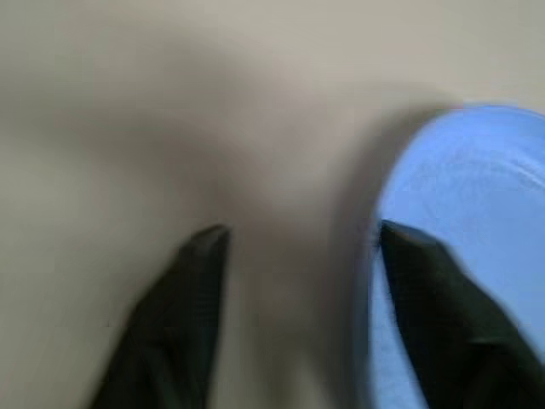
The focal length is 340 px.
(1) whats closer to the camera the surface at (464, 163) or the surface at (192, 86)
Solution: The surface at (192, 86).
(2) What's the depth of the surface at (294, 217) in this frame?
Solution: Approximately 11.9 cm.
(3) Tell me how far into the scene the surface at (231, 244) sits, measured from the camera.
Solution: Approximately 10.7 cm.
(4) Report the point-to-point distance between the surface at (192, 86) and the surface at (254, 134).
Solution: Approximately 2.8 cm.
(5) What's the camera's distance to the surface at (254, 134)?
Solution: Approximately 12.5 cm.
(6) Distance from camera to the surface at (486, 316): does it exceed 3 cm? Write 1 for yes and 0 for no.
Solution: 1
